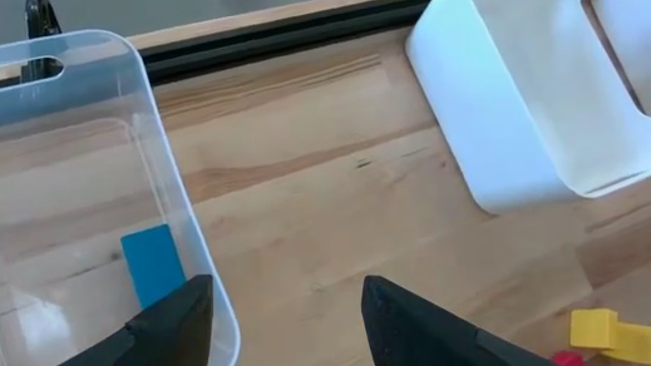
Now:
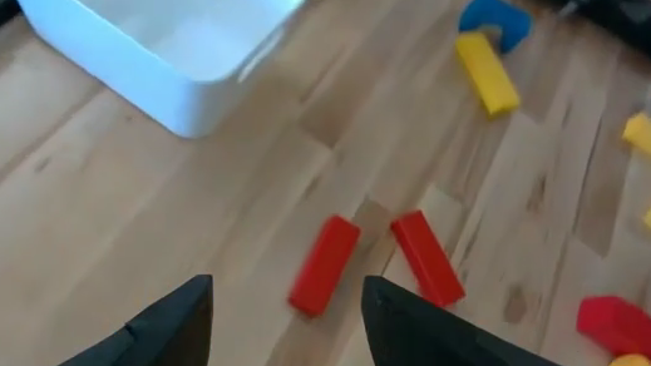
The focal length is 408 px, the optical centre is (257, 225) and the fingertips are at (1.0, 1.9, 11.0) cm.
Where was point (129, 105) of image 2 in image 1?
[449, 154]
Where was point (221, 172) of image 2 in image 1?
[492, 253]
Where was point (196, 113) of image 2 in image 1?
[513, 199]
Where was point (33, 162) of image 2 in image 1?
[357, 158]
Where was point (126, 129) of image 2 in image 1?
[435, 172]
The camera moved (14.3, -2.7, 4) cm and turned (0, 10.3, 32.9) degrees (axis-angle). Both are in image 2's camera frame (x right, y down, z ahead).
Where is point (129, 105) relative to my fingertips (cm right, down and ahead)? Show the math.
Match in image 1: (449, 154)
Lens distortion: small
With the camera's turn undone = (449, 154) rotated by (0, -10.3, -32.9) degrees = (305, 90)
Disparity in x = 305 - 129 = 176 px
Pixels from centre = 305 - 257 = 48 px
Depth = (focal length * move right - pixels from centre * move ahead) / disparity = (408 * 14.3 - 48 * 4) / 176 = (5834.4 - 192) / 176 = 5642.4 / 176 = 32.1 cm
Right of the camera = (x - centre x) * depth / focal length = (129 - 257) * 32.1 / 408 = -10.1 cm
Down from the camera = (y - centre y) * depth / focal length = (105 - 225) * 32.1 / 408 = -9.4 cm
From the fingertips = (right, down, depth) - fingertips = (-10.1, -9.4, 32.1) - (1.0, 1.9, 11.0) = (-11.1, -11.3, 21.1) cm
Would closing now pinch that exact spot? no
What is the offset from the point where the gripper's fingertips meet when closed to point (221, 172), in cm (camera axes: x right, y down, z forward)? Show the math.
Match in image 1: (492, 253)
Lens distortion: small
With the camera's turn undone = (492, 253) rotated by (0, -10.3, -32.9) degrees = (386, 149)
Disparity in x = 386 - 221 = 165 px
Pixels from centre = 386 - 257 = 129 px
Depth = (focal length * move right - pixels from centre * move ahead) / disparity = (408 * 14.3 - 129 * 4) / 165 = (5834.4 - 516) / 165 = 5318.4 / 165 = 32.2 cm
Right of the camera = (x - centre x) * depth / focal length = (221 - 257) * 32.2 / 408 = -2.8 cm
Down from the camera = (y - centre y) * depth / focal length = (172 - 225) * 32.2 / 408 = -4.2 cm
From the fingertips = (right, down, depth) - fingertips = (-2.8, -4.2, 32.2) - (1.0, 1.9, 11.0) = (-3.8, -6.1, 21.2) cm
Would closing now pinch that exact spot? no
